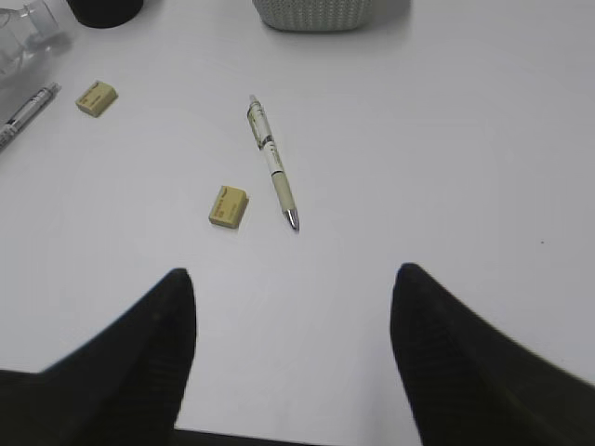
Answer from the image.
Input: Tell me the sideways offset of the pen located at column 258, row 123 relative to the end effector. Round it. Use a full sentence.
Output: The lateral shift required before the jaws line up with the pen located at column 258, row 123 is 3 cm to the left.
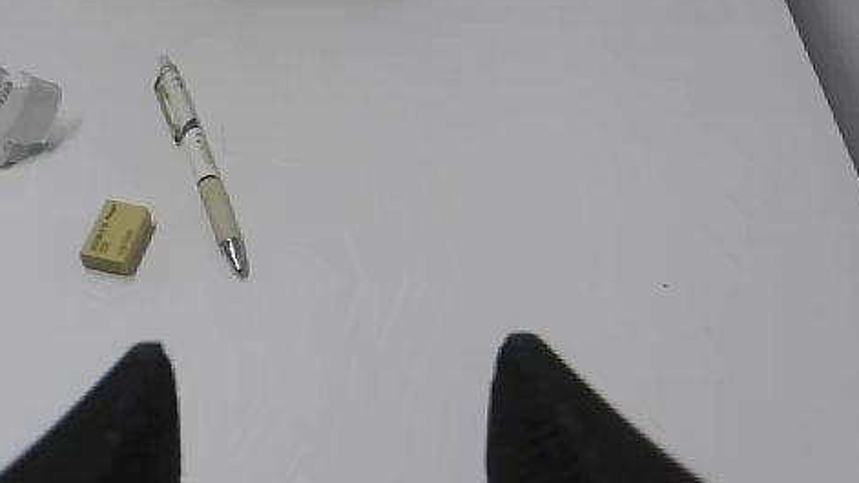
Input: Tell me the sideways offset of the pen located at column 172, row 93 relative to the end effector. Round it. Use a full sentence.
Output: The lateral shift required before the jaws line up with the pen located at column 172, row 93 is 8 cm to the left.
